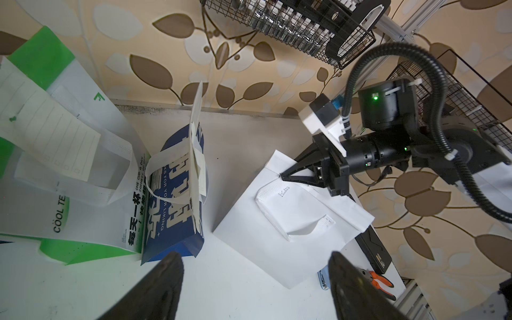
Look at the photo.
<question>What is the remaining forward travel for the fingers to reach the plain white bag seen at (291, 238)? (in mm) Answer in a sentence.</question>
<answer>The fingertips would draw even with the plain white bag seen at (291, 238) after a forward move of 172 millimetres.</answer>
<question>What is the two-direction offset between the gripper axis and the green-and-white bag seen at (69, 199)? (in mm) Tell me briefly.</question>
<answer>You'd move 209 millimetres to the left and 40 millimetres down.</answer>
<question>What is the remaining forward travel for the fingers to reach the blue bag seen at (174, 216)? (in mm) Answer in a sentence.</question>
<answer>The fingertips would draw even with the blue bag seen at (174, 216) after a forward move of 146 millimetres.</answer>
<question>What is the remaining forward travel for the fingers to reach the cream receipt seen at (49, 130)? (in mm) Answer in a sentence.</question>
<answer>The fingertips would draw even with the cream receipt seen at (49, 130) after a forward move of 122 millimetres.</answer>
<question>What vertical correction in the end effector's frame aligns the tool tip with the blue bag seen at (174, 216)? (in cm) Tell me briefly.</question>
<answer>Move 10.8 centimetres down.</answer>
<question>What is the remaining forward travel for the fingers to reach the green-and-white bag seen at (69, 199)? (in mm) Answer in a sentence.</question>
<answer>The fingertips would draw even with the green-and-white bag seen at (69, 199) after a forward move of 98 millimetres.</answer>
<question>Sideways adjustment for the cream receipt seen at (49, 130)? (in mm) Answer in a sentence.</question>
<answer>The left/right displacement of the cream receipt seen at (49, 130) relative to the tool tip is 221 millimetres to the left.</answer>
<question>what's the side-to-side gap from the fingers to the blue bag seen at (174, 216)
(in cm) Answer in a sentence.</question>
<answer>The arm's lateral step to align the jaws with the blue bag seen at (174, 216) is 12.3 centimetres to the left.</answer>
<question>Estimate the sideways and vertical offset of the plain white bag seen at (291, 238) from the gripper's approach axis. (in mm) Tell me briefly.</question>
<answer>It's 66 millimetres to the right and 184 millimetres down.</answer>
